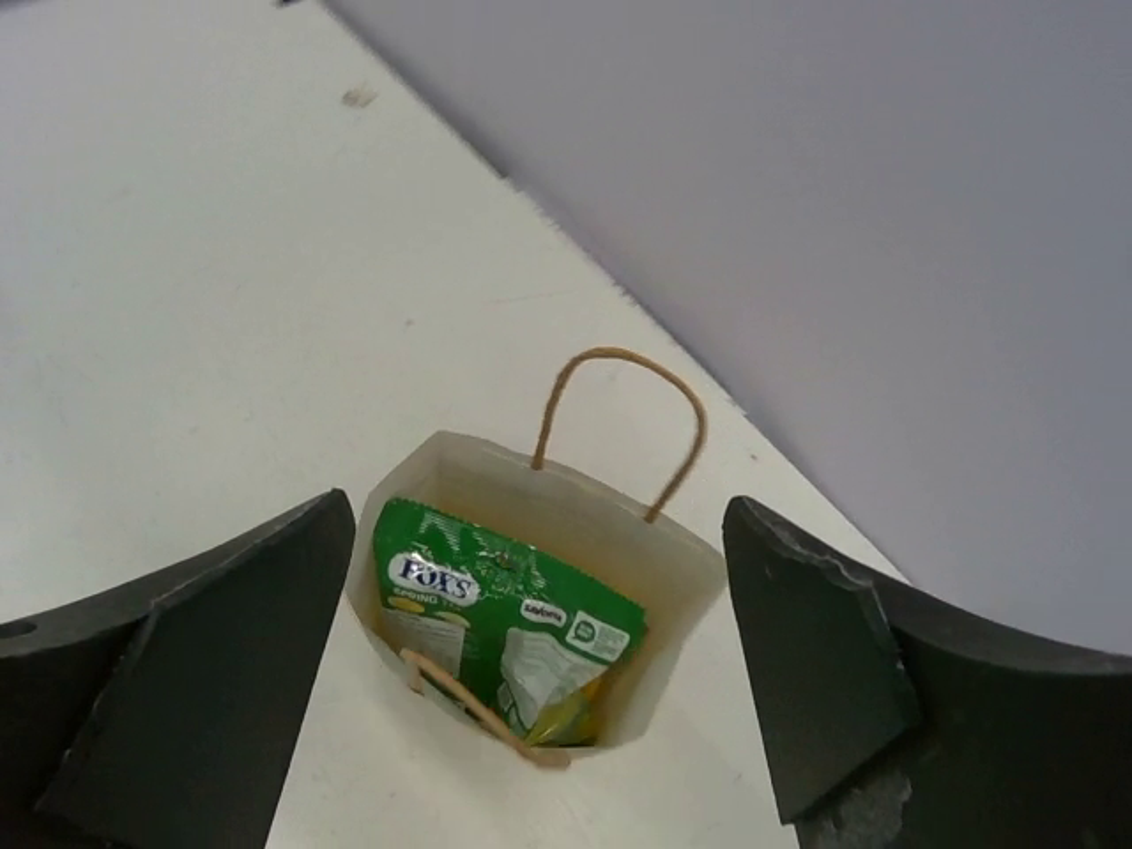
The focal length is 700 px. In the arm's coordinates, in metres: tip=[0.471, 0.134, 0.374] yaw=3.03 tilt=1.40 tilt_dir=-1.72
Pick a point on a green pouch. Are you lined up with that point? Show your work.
Green pouch: at (524, 628)
Where the gripper would land if it went straight down: (471, 685)
Error right in the image: about 0.021 m
Error up in the image: about 0.018 m
Image right, in the arm's axes = (cos(yaw), sin(yaw)) = (cos(3.03), sin(3.03)) = (-0.994, 0.111)
Image up, in the arm's axes = (-sin(yaw), cos(yaw)) = (-0.111, -0.994)
Move = error right * image right + error up * image up = 0.021 * (-0.994, 0.111) + 0.018 * (-0.111, -0.994) = (-0.023, -0.016) m
New position = tip + move = (0.471, 0.134) + (-0.023, -0.016) = (0.448, 0.118) m
Distance to move = sqrt((-0.023)^2 + (-0.016)^2) = 0.028 m
Lined up (within 0.02 m)? 0.028 >= 0.02, so no
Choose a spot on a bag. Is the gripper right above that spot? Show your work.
Bag: at (540, 503)
Where the gripper would land if it went straight down: (471, 685)
Error right in the image: about 0.024 m
Error up in the image: about 0.073 m
Image right, in the arm's axes = (cos(yaw), sin(yaw)) = (cos(3.03), sin(3.03)) = (-0.994, 0.111)
Image up, in the arm's axes = (-sin(yaw), cos(yaw)) = (-0.111, -0.994)
Move = error right * image right + error up * image up = 0.024 * (-0.994, 0.111) + 0.073 * (-0.111, -0.994) = (-0.032, -0.070) m
New position = tip + move = (0.471, 0.134) + (-0.032, -0.070) = (0.439, 0.064) m
Distance to move = sqrt((-0.032)^2 + (-0.070)^2) = 0.077 m
Lined up (within 0.02 m)? 0.077 >= 0.02, so no
